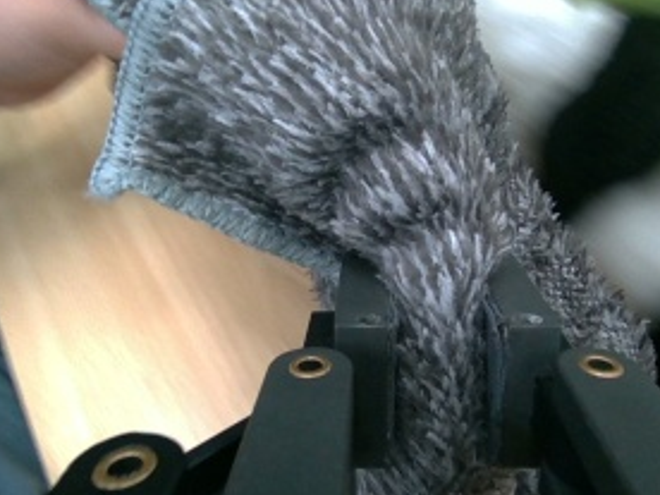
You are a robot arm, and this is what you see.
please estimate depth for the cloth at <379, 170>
8.4 cm
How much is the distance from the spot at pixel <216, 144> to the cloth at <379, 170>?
2.7 cm
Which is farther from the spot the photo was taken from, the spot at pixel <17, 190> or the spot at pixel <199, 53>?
The spot at pixel <17, 190>
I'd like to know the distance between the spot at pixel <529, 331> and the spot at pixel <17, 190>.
32.5 cm
